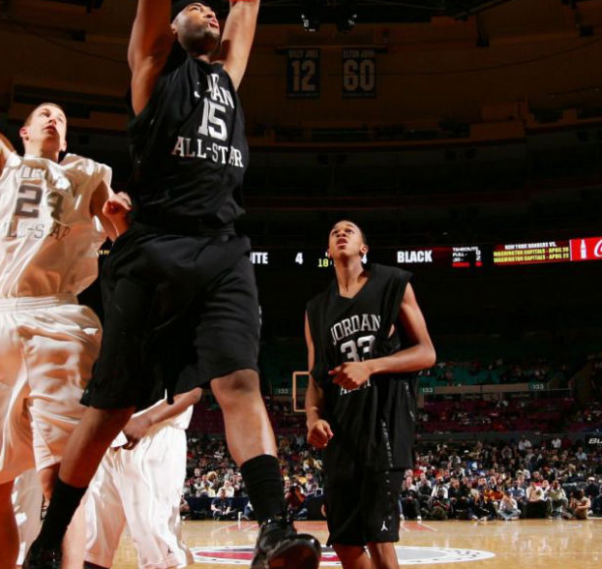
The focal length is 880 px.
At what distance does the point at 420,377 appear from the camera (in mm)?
33222

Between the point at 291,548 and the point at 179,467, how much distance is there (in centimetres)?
228

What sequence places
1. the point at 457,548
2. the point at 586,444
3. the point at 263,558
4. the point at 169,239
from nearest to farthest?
the point at 263,558 → the point at 169,239 → the point at 457,548 → the point at 586,444

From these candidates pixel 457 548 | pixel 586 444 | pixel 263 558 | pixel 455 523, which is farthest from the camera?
pixel 586 444

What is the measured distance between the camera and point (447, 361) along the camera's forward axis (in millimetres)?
32508

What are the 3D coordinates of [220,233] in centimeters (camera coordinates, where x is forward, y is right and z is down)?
(306, -28, -18)

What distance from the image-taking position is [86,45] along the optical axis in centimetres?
2592

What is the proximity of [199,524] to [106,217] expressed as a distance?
1691cm

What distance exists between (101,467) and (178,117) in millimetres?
2239

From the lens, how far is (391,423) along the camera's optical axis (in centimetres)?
440

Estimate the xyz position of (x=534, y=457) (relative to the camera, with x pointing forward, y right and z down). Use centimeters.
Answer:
(2491, 651, 481)

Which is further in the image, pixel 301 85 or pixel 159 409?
pixel 301 85

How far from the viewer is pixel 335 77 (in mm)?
27694

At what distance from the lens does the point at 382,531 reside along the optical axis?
4.09 metres

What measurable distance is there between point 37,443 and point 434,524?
54.9ft

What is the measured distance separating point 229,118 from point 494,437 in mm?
26124

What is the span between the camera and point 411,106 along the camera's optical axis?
28377 millimetres

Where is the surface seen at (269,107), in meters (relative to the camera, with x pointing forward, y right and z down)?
(28.31, -1.03, -5.73)

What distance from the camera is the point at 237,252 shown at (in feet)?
10.0

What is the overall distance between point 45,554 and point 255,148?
26.2 meters

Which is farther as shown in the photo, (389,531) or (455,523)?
(455,523)

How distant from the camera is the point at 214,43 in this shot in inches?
132

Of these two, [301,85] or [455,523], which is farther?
[301,85]
